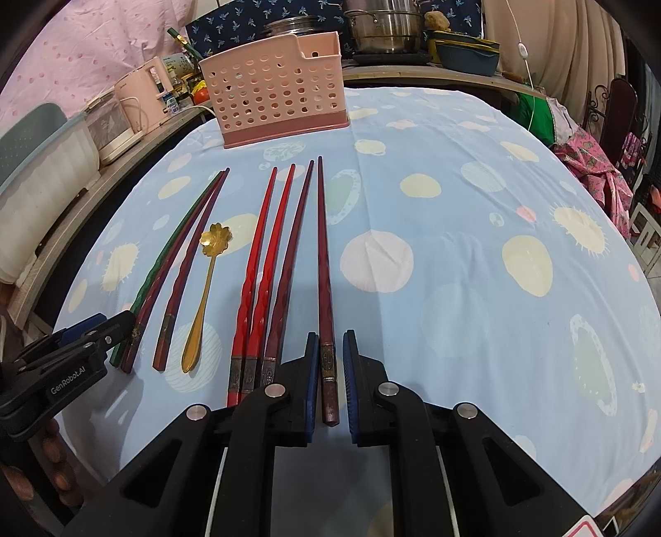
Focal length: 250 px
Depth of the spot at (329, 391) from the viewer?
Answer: 4.3 inches
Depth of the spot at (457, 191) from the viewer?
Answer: 7.4 inches
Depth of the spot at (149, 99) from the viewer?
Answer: 19.6 inches
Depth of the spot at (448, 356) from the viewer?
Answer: 4.5 inches
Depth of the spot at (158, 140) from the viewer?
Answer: 16.9 inches
